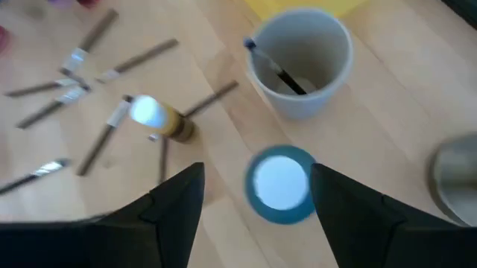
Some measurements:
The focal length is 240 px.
The gap from the gripper tips to the white cap @ (147, 112) is around 15.2 cm.
The separation between the fingertips and the thin dark-handled paintbrush @ (120, 112) measures 30.2 cm.
